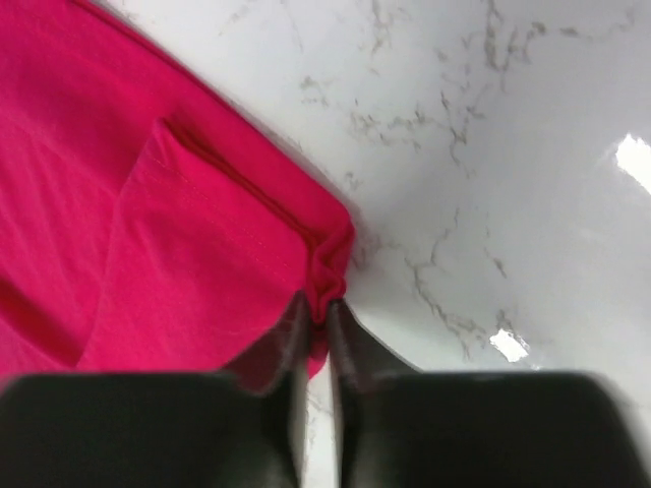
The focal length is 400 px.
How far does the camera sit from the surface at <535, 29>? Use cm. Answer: 9.7 centimetres from the camera.
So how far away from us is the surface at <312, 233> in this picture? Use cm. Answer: It's roughly 14.6 centimetres from the lens.
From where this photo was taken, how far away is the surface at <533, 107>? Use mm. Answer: Roughly 103 millimetres.
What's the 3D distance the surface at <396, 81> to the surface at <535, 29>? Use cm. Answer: I'd say 3.7 centimetres.
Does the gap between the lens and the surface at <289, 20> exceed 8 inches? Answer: no
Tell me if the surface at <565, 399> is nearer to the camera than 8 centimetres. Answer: yes
